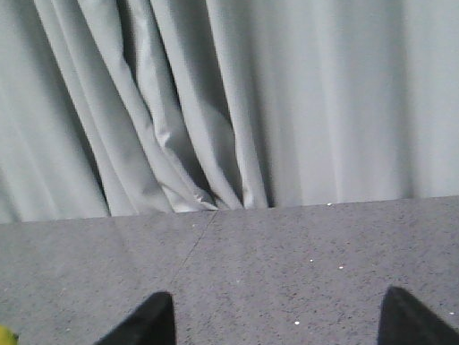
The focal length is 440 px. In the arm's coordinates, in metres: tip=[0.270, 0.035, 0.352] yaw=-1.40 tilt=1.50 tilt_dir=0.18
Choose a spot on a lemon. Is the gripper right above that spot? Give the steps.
Lemon: at (5, 340)
Where the gripper would land: below the image
Gap right in the image ~ -0.302 m
Gap up in the image ~ 0.239 m
Image right, in the arm's axes = (cos(yaw), sin(yaw)) = (cos(-1.40), sin(-1.40)) = (0.170, -0.985)
Image up, in the arm's axes = (-sin(yaw), cos(yaw)) = (0.985, 0.170)
Move = gap right * image right + gap up * image up = -0.302 * (0.170, -0.985) + 0.239 * (0.985, 0.170) = (0.184, 0.338) m
Goal = tip + move = (0.270, 0.035) + (0.184, 0.338) = (0.454, 0.373) m
Distance to move = sqrt(0.184**2 + 0.338**2) = 0.385 m
Lined up (within 0.02 m)? 0.385 >= 0.02, so no
